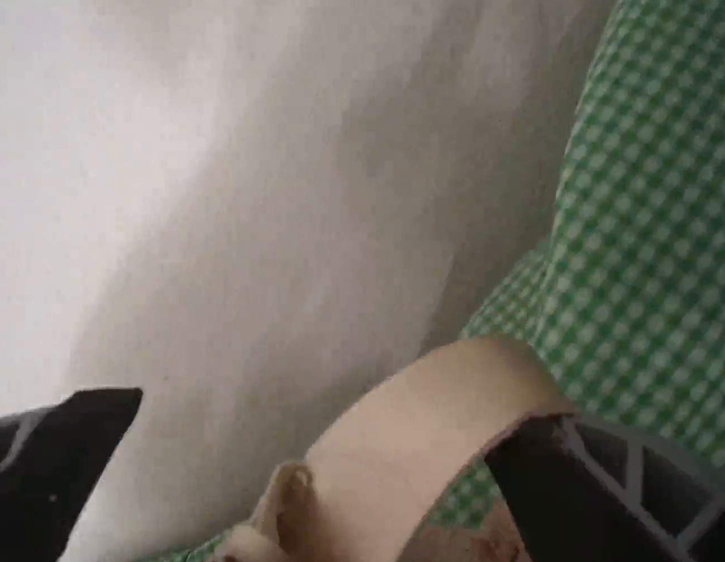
pixel (x=553, y=536) camera depth:
90 millimeters.
pixel (x=414, y=255) camera depth:
260 millimeters.
pixel (x=194, y=288) camera depth:
241 millimeters.
pixel (x=345, y=323) camera depth:
266 millimeters.
